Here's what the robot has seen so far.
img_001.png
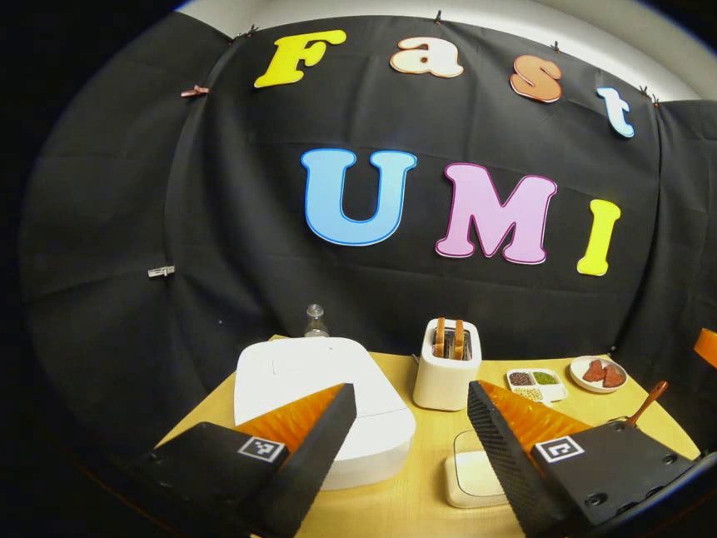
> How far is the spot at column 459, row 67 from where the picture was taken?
The range from the camera to the spot at column 459, row 67 is 57.4 cm.
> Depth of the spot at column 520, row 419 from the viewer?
In camera coordinates, the spot at column 520, row 419 has a depth of 8.1 cm.
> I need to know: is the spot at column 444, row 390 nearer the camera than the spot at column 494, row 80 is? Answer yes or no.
Yes
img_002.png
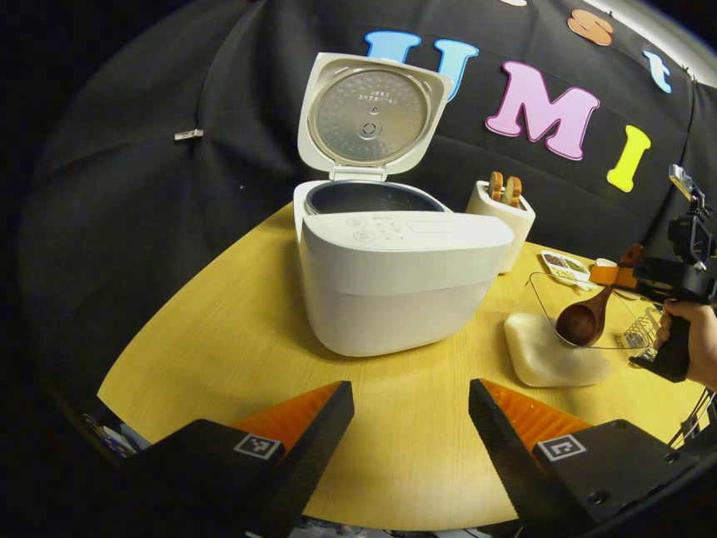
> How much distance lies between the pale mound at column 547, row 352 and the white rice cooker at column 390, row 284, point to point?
The pale mound at column 547, row 352 and the white rice cooker at column 390, row 284 are 26.6 cm apart.
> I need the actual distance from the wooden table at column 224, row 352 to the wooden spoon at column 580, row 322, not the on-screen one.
The distance from the wooden table at column 224, row 352 to the wooden spoon at column 580, row 322 is 49.6 cm.
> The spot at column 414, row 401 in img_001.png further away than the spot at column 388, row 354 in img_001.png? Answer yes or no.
No
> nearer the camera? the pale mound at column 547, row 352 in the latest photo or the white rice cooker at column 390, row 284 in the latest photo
Measured from the camera, the closer of the pale mound at column 547, row 352 in the latest photo and the white rice cooker at column 390, row 284 in the latest photo is the white rice cooker.
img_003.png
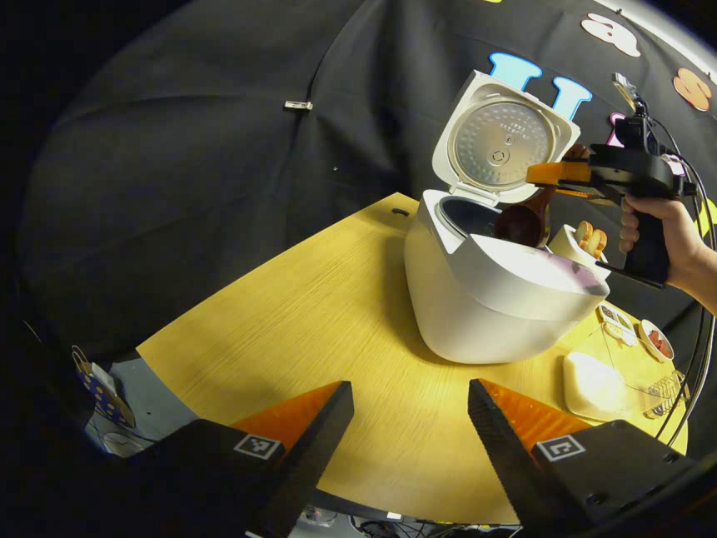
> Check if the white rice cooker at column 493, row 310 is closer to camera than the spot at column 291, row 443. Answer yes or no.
No
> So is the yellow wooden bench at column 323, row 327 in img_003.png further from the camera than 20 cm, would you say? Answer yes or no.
Yes
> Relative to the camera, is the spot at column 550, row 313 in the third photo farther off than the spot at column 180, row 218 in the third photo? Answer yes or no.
No
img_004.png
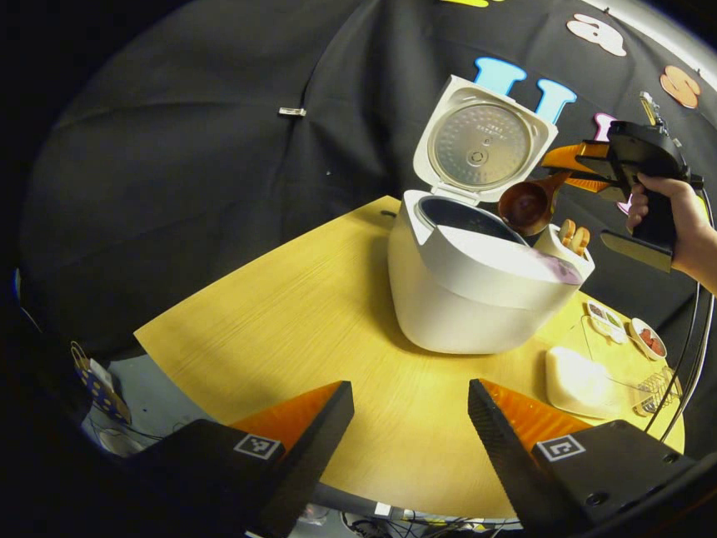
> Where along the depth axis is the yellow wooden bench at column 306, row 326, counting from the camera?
The yellow wooden bench at column 306, row 326 has a depth from the camera of 35.3 cm.
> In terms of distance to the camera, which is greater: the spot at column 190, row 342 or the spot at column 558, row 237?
Between the spot at column 190, row 342 and the spot at column 558, row 237, the more distant from the lens is the spot at column 558, row 237.
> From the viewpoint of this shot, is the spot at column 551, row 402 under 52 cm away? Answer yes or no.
Yes
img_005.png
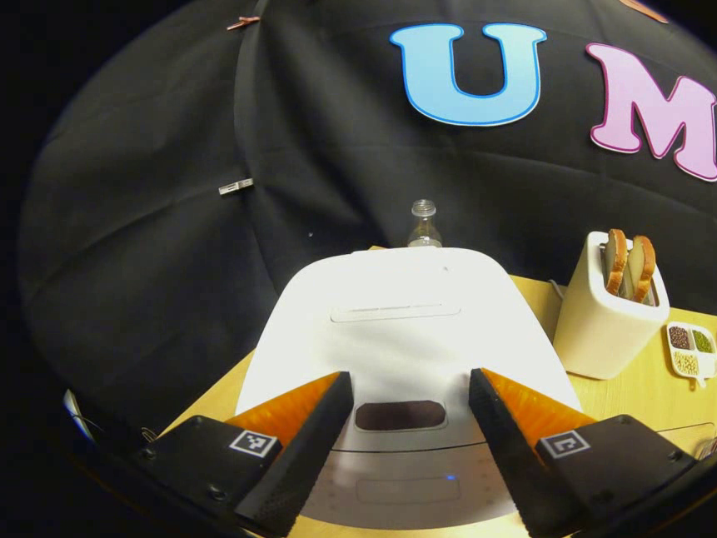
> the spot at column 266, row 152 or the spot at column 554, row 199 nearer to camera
Of the spot at column 266, row 152 and the spot at column 554, row 199, the one in front from the camera's view is the spot at column 554, row 199.
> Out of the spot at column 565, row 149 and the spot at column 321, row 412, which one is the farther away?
Of the pair the spot at column 565, row 149 and the spot at column 321, row 412, the one farther out is the spot at column 565, row 149.
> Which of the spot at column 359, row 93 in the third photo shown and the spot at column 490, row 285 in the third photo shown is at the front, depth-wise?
Depth-wise, of the spot at column 359, row 93 in the third photo shown and the spot at column 490, row 285 in the third photo shown, the nearer is the spot at column 490, row 285 in the third photo shown.
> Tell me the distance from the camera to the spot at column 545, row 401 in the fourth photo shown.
The spot at column 545, row 401 in the fourth photo shown appears at a camera distance of 29.2 cm.
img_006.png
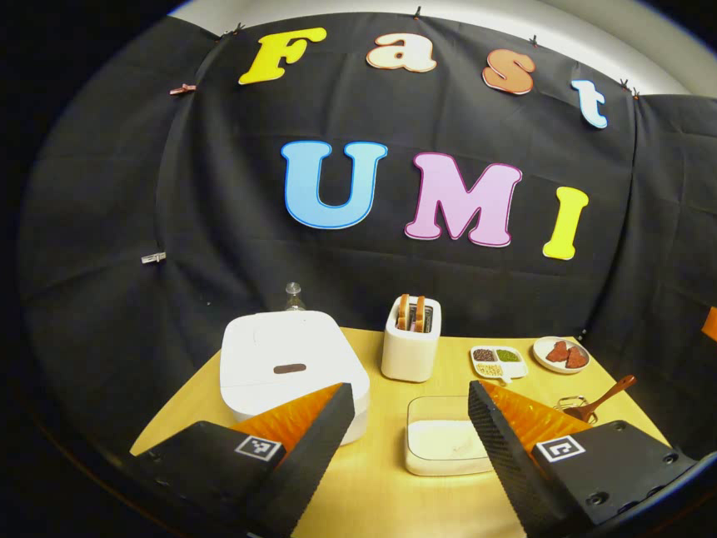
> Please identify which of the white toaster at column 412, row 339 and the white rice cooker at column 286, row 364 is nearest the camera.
Looking at the white toaster at column 412, row 339 and the white rice cooker at column 286, row 364, what sits nearer the lens is the white rice cooker.
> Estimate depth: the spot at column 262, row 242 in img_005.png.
The spot at column 262, row 242 in img_005.png has a depth from the camera of 84.1 cm.
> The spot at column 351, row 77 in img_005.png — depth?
Looking through the camera, the spot at column 351, row 77 in img_005.png is about 48.1 cm away.
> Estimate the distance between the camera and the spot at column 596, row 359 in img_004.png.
The estimated depth of the spot at column 596, row 359 in img_004.png from the camera is 38.4 cm.
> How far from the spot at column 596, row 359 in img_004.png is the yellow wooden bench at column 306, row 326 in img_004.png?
Going straight from the yellow wooden bench at column 306, row 326 in img_004.png to the spot at column 596, row 359 in img_004.png covers 61.3 cm.
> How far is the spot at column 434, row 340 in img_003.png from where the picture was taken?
The spot at column 434, row 340 in img_003.png sits 30.5 cm from the camera.
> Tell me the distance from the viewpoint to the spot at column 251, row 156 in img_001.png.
Judging by eye, the spot at column 251, row 156 in img_001.png is 74.5 cm from the camera.
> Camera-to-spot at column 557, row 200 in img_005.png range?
The spot at column 557, row 200 in img_005.png lies at roughly 41.4 cm from the camera.
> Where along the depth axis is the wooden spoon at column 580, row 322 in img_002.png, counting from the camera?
The camera's distance to the wooden spoon at column 580, row 322 in img_002.png comes out to 27.8 cm.
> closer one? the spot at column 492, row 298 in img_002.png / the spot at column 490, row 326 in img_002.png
Between the spot at column 492, row 298 in img_002.png and the spot at column 490, row 326 in img_002.png, the one that comes first in depth is the spot at column 490, row 326 in img_002.png.
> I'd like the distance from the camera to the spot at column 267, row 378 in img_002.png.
From the lens, the spot at column 267, row 378 in img_002.png is about 28.0 cm away.
